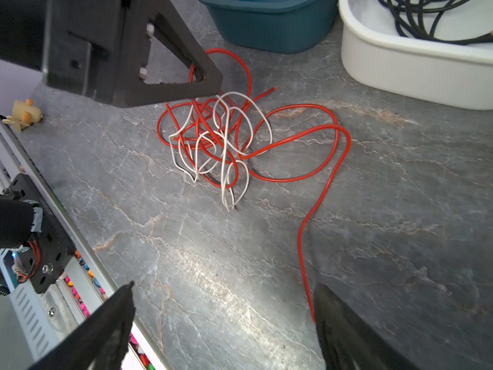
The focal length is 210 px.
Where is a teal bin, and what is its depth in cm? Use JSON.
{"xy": [280, 26], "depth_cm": 20.0}
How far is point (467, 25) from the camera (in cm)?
18.2
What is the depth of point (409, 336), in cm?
14.8
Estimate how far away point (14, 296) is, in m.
0.293
